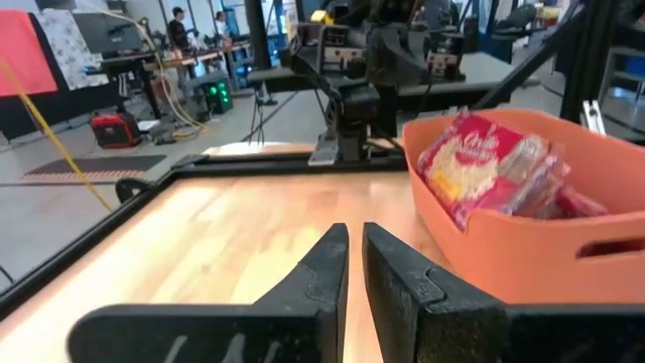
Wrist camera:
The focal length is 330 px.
The distance from the camera to the spot at 406,225 is 444 mm.
The Euclidean distance from the spot at 547,213 to the spot at 418,129 measures 205 mm.
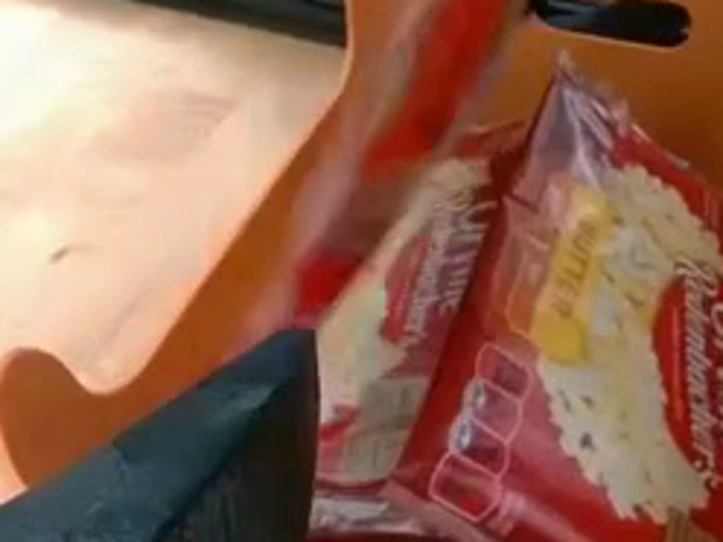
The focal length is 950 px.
The distance from the camera to the spot at 71,199 is 423 mm.
The Euclidean distance from the spot at 631,278 to the spot at 290,18 measures 315 mm.
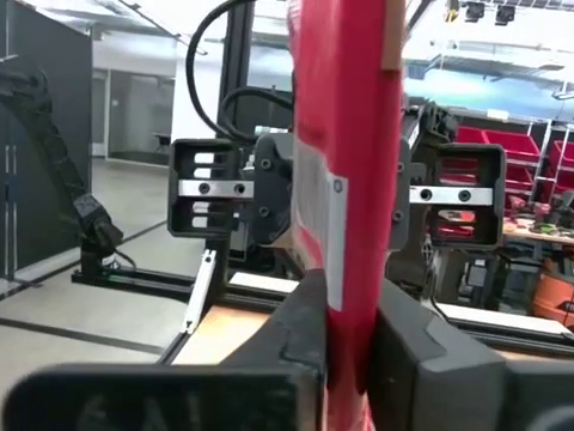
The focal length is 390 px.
The distance from the camera to the spot at 193,219 is 233 mm.
The Euclidean distance from the spot at 124,24 to the spot at 30,364 measures 3584 mm.
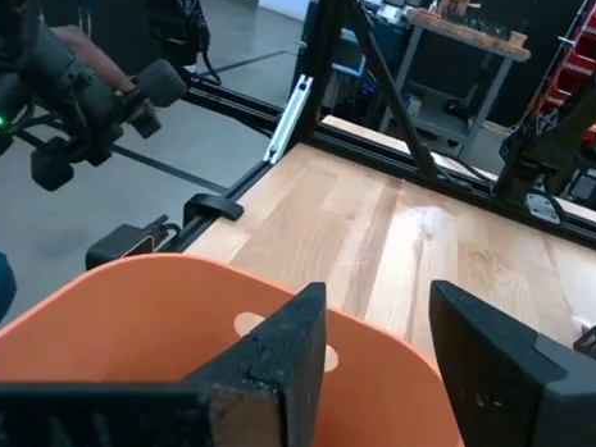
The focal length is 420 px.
The distance from the camera to the spot at 588,256 is 581 mm.
The Euclidean distance from the spot at 550,14 to the spot at 226,242 measures 4121 mm.
